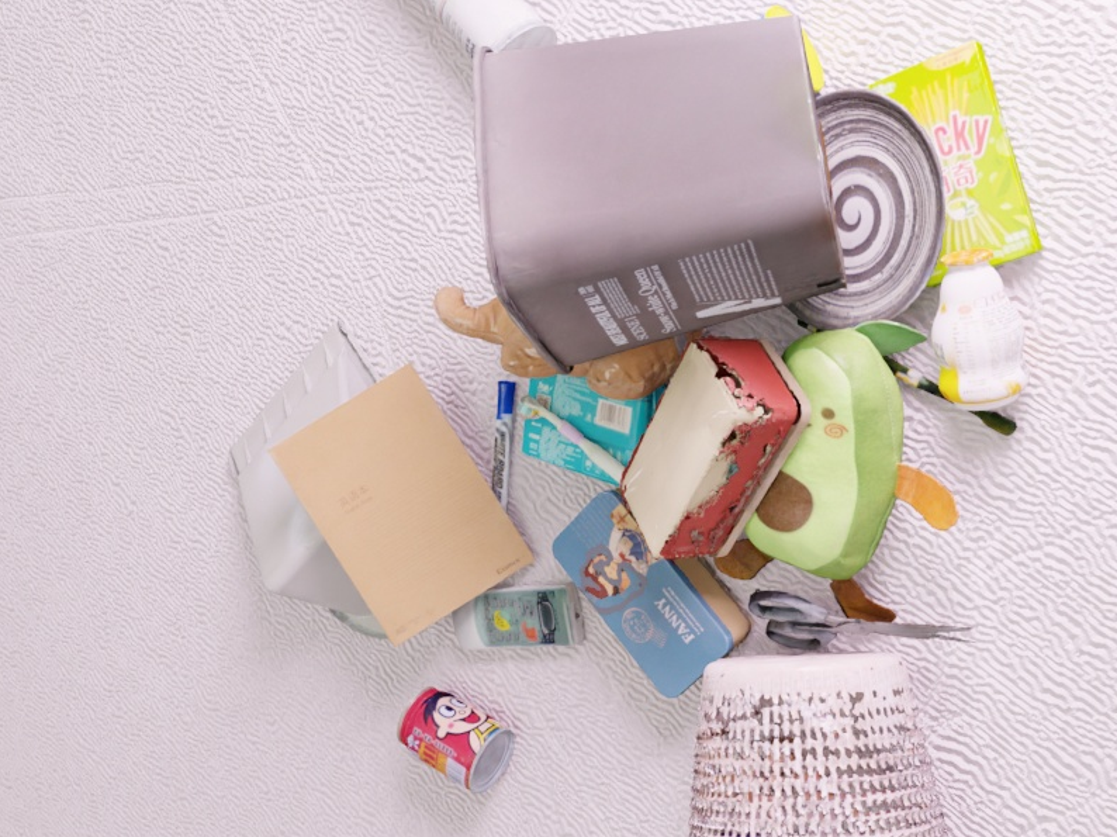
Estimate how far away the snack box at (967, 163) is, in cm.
92.6
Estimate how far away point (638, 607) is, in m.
1.042
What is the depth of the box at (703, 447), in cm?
94.8
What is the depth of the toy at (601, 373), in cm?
105.0
